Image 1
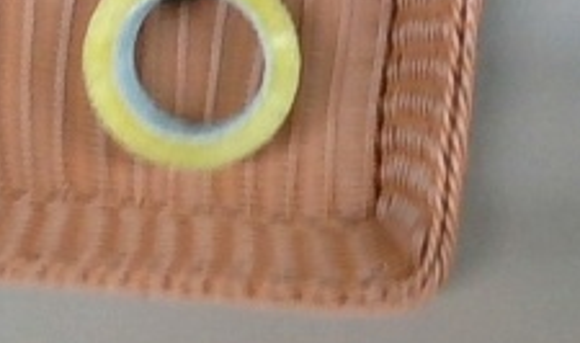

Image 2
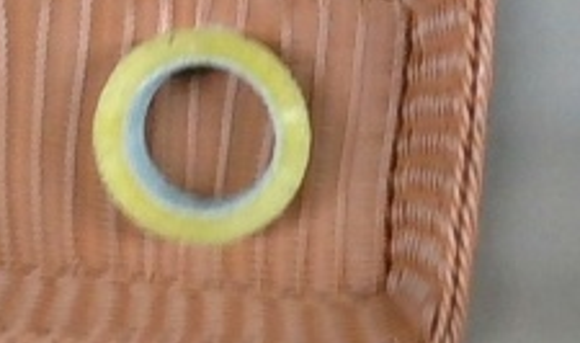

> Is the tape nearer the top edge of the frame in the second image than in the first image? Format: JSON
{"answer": "no"}
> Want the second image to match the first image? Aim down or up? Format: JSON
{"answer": "down"}
